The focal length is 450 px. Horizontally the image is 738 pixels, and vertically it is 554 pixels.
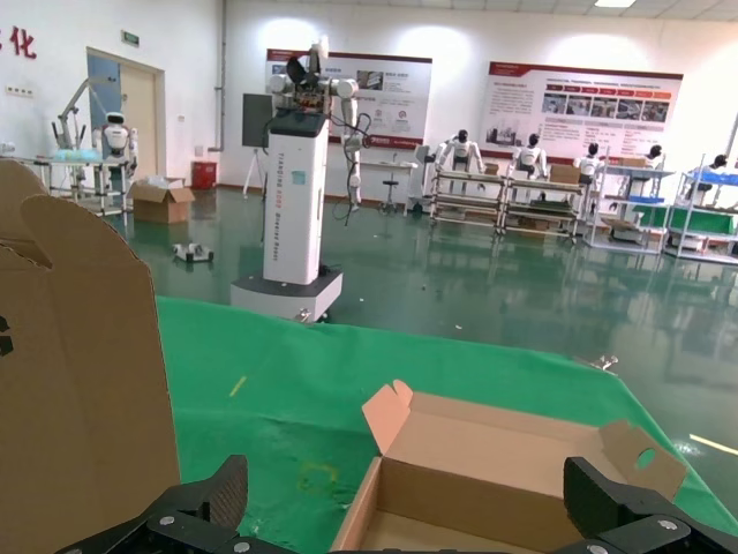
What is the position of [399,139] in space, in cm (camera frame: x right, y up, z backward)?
(40.2, 201.8, -648.1)

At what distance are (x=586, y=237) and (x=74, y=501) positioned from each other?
630.9 centimetres

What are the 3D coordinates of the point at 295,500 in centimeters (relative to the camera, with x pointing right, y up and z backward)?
(-7.1, -20.7, -42.3)

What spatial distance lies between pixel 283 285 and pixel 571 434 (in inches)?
81.56

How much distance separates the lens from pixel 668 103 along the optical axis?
5.809m

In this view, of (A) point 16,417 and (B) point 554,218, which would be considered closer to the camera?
(A) point 16,417

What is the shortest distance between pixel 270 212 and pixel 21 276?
228.3cm

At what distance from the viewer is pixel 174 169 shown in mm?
6143

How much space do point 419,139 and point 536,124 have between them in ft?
5.275

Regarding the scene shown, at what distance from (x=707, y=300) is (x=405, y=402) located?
14.860ft

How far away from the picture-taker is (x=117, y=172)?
15.900 feet

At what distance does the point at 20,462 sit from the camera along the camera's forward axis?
24.5 centimetres

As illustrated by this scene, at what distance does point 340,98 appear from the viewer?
8.173 ft

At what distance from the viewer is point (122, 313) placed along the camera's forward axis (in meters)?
0.222

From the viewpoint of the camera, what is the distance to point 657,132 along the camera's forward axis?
5.900m

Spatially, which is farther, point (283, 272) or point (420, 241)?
point (420, 241)

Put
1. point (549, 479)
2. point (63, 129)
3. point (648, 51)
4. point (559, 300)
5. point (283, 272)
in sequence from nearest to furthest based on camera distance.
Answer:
1. point (549, 479)
2. point (283, 272)
3. point (559, 300)
4. point (63, 129)
5. point (648, 51)

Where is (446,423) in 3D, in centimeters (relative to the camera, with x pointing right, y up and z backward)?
(9.3, -17.6, -55.5)

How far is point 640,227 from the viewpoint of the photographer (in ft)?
17.904

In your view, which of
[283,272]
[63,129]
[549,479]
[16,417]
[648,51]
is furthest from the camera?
[648,51]

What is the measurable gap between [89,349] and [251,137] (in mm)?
6761

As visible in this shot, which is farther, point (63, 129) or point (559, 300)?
point (63, 129)

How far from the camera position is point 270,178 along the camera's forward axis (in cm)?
239.4
